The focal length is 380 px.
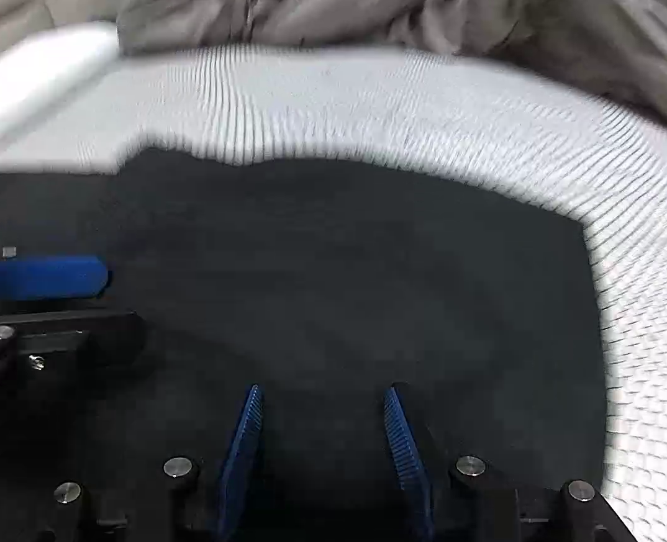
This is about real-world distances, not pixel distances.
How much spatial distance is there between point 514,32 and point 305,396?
60.7 centimetres

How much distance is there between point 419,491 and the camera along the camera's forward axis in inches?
2.73

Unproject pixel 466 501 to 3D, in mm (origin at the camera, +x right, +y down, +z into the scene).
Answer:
(27, 46, 63)

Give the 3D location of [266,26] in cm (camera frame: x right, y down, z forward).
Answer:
(-10.1, -39.6, 51.5)

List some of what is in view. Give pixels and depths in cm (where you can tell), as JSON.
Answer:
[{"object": "pants", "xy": [336, 277], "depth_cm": 15.4}, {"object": "white pillow", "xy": [13, 79]}]

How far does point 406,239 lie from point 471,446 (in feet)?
0.31

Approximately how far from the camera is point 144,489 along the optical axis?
0.06 metres

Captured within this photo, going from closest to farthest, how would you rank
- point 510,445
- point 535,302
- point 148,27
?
point 510,445, point 535,302, point 148,27

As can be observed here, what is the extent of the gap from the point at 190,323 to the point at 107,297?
0.179 ft

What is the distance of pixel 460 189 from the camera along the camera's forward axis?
0.20 meters

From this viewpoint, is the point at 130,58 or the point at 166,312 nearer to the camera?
the point at 166,312

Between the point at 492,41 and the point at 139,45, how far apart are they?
24.30 inches

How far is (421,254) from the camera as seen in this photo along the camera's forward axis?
16.3 centimetres

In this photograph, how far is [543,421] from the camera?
11.1 centimetres

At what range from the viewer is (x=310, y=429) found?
111mm

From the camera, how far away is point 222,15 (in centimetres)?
51.4

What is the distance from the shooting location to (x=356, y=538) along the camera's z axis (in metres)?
0.09

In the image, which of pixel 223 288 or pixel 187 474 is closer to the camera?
pixel 187 474
